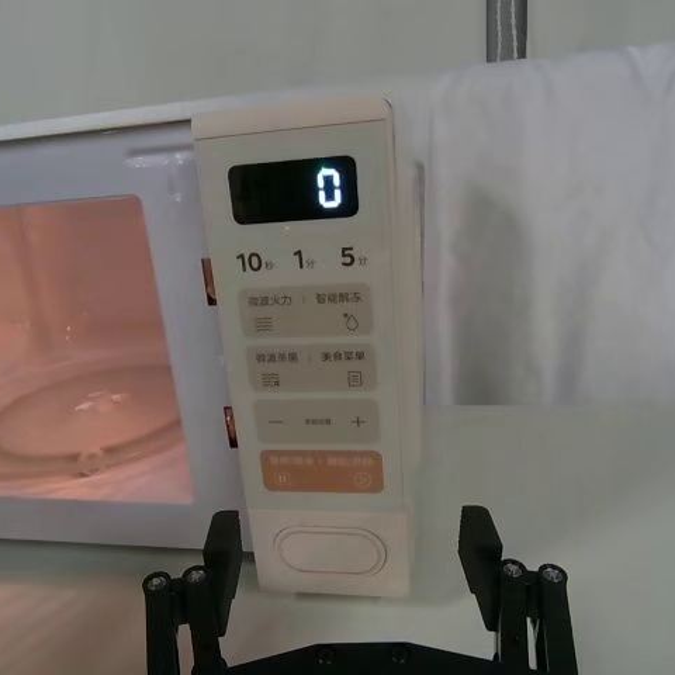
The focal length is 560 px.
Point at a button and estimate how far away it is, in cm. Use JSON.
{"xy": [307, 549], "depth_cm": 27.9}
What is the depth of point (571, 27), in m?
0.57
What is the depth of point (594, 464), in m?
0.41
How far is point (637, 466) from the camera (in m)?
0.40
